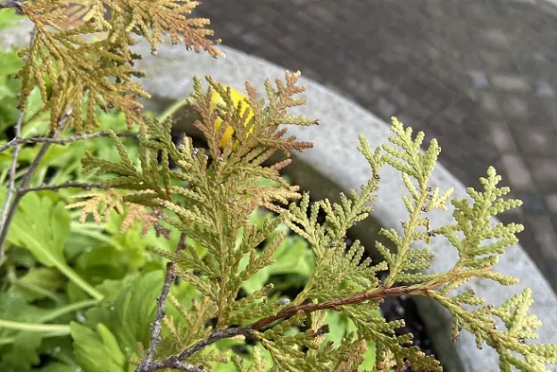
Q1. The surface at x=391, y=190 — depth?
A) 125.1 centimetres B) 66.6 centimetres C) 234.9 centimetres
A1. B

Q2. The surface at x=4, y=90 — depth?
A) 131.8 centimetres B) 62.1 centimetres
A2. B

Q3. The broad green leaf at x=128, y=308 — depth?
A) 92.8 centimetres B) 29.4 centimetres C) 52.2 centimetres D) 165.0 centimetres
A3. C

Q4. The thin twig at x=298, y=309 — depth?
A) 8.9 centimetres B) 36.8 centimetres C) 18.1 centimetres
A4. B

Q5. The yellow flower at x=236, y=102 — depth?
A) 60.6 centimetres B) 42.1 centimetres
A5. A

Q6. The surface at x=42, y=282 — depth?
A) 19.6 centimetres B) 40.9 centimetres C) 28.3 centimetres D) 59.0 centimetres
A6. D

